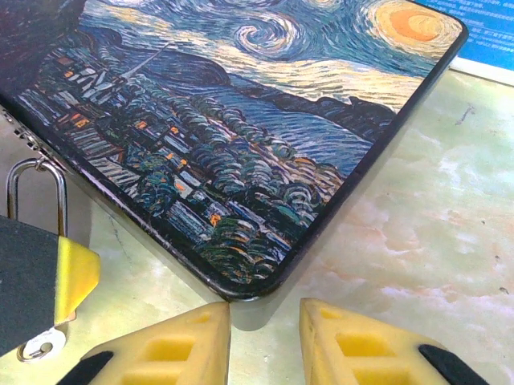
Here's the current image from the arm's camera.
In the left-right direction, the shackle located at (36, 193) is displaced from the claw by fifteen centimetres left.
